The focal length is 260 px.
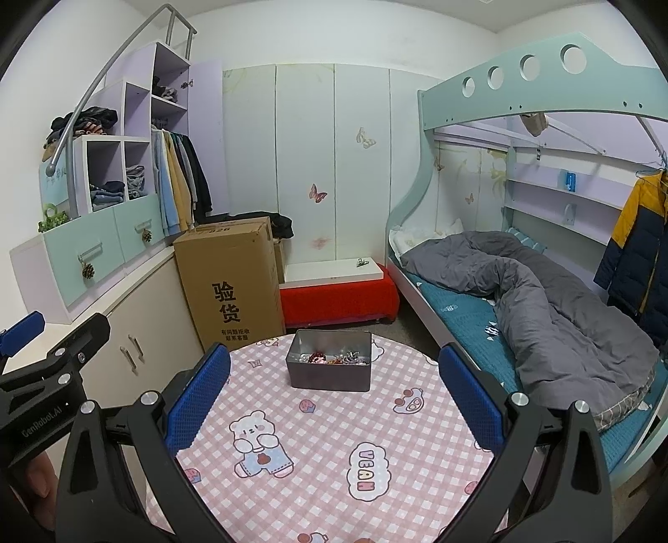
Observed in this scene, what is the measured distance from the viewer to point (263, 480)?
0.261 meters

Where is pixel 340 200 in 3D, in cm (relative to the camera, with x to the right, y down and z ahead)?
(4.9, -50.3, 176.1)

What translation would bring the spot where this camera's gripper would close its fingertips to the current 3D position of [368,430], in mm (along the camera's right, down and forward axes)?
(53, 209, 215)

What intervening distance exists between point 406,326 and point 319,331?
54.95 inches

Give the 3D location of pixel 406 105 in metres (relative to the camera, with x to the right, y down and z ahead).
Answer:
(0.523, -1.203, 1.529)

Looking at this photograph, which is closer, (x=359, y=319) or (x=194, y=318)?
(x=194, y=318)

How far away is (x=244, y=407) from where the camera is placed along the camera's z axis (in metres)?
0.389

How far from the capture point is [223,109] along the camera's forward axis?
1395 mm

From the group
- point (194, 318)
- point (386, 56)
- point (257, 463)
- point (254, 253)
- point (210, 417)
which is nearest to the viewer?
point (257, 463)

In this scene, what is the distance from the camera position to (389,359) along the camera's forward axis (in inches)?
19.30

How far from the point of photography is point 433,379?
43.1 centimetres

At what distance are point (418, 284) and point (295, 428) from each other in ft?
4.022

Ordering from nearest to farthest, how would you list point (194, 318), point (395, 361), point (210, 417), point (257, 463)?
point (257, 463), point (210, 417), point (395, 361), point (194, 318)

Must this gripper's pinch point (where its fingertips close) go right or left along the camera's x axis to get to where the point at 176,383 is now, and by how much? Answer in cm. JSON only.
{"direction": "left", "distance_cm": 5.6}

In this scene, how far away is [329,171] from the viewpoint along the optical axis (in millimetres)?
1673

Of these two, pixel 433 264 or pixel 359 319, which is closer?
pixel 433 264

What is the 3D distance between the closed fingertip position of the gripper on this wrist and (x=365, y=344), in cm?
37.8

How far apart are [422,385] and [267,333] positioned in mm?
997

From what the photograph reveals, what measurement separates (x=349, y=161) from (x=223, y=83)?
3.554ft

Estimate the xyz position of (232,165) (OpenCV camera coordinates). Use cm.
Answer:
(-68.9, -72.9, 156.5)

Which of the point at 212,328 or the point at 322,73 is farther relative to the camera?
the point at 322,73

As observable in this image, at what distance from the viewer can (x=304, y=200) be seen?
1.735 metres

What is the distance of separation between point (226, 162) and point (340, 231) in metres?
0.956

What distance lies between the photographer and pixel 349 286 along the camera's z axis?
1.620 m

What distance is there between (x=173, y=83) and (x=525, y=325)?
237.7 cm

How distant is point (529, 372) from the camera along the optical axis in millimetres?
600

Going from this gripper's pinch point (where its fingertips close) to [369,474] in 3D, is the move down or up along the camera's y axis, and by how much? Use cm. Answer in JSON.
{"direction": "down", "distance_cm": 24.2}
